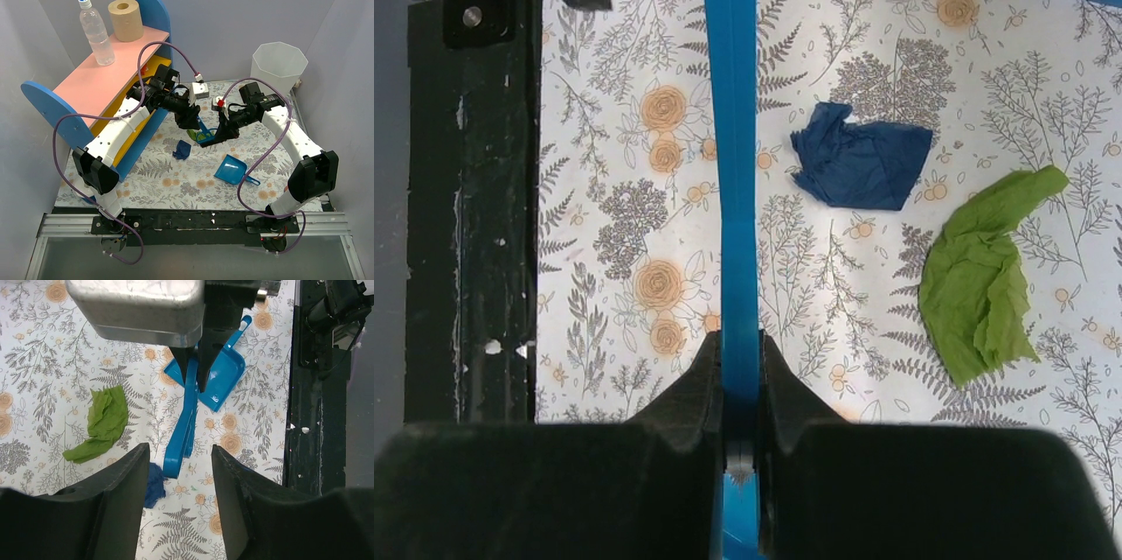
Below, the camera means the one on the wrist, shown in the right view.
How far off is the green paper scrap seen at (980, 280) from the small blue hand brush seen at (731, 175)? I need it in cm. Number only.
27.7
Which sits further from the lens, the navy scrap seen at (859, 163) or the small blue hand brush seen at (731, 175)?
navy scrap
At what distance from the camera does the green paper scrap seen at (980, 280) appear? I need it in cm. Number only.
31.0
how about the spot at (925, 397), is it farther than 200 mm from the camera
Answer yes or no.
yes
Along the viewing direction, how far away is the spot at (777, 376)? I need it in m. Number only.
0.105
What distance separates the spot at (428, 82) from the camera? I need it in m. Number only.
0.426
